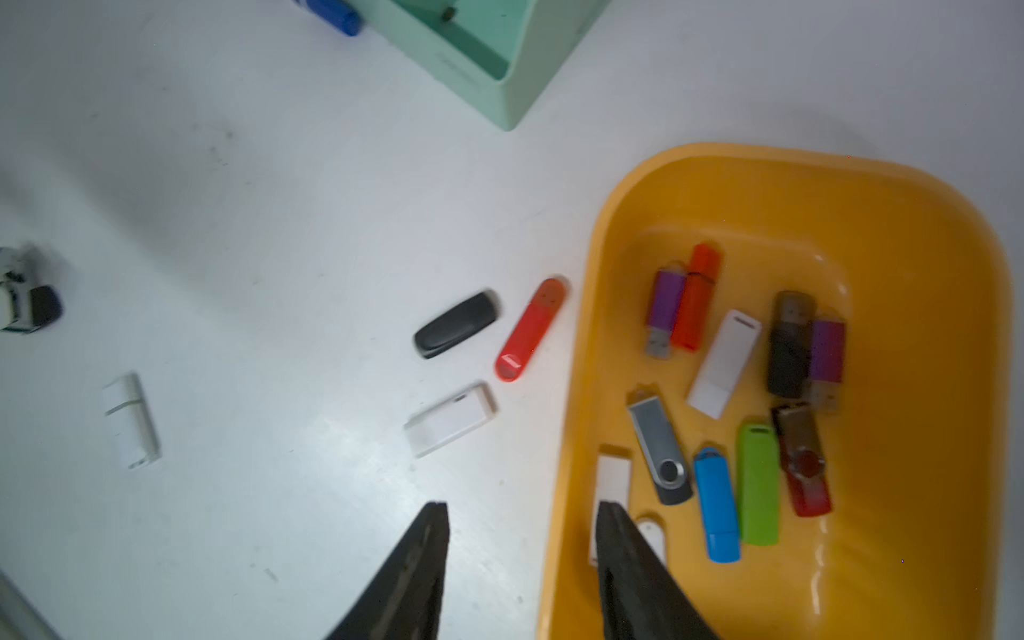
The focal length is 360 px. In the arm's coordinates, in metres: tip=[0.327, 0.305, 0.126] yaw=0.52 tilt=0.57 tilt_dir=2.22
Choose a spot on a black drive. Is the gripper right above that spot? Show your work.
Black drive: at (455, 325)
Going straight down, the gripper lands at: (528, 433)
Offset right in the picture ~ -0.044 m
Offset up in the picture ~ 0.058 m
Picture right, in the arm's axes = (cos(yaw), sin(yaw)) = (cos(0.52), sin(0.52)) = (0.868, 0.497)
Picture up, in the arm's axes = (-sin(yaw), cos(yaw)) = (-0.497, 0.868)
Move = offset right * picture right + offset up * picture up = -0.044 * (0.868, 0.497) + 0.058 * (-0.497, 0.868) = (-0.067, 0.028) m
Goal = tip + move = (0.327, 0.305) + (-0.067, 0.028) = (0.260, 0.333) m
Distance to move = sqrt((-0.067)**2 + 0.028**2) = 0.073 m
Lined up (within 0.02 m)? 0.073 >= 0.02, so no
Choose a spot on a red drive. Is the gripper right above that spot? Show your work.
Red drive: at (530, 332)
Going straight down, the gripper lands at: (528, 433)
Offset right in the picture ~ 0.001 m
Offset up in the picture ~ 0.055 m
Picture right, in the arm's axes = (cos(yaw), sin(yaw)) = (cos(0.52), sin(0.52)) = (0.868, 0.497)
Picture up, in the arm's axes = (-sin(yaw), cos(yaw)) = (-0.497, 0.868)
Move = offset right * picture right + offset up * picture up = 0.001 * (0.868, 0.497) + 0.055 * (-0.497, 0.868) = (-0.026, 0.048) m
Goal = tip + move = (0.327, 0.305) + (-0.026, 0.048) = (0.301, 0.353) m
Distance to move = sqrt((-0.026)**2 + 0.048**2) = 0.055 m
Lined up (within 0.02 m)? 0.055 >= 0.02, so no
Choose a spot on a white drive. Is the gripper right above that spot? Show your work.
White drive: at (449, 420)
Going straight down, the gripper lands at: (528, 433)
Offset right in the picture ~ -0.045 m
Offset up in the picture ~ 0.007 m
Picture right, in the arm's axes = (cos(yaw), sin(yaw)) = (cos(0.52), sin(0.52)) = (0.868, 0.497)
Picture up, in the arm's axes = (-sin(yaw), cos(yaw)) = (-0.497, 0.868)
Move = offset right * picture right + offset up * picture up = -0.045 * (0.868, 0.497) + 0.007 * (-0.497, 0.868) = (-0.043, -0.016) m
Goal = tip + move = (0.327, 0.305) + (-0.043, -0.016) = (0.284, 0.289) m
Distance to move = sqrt((-0.043)**2 + (-0.016)**2) = 0.046 m
Lined up (within 0.02 m)? 0.046 >= 0.02, so no
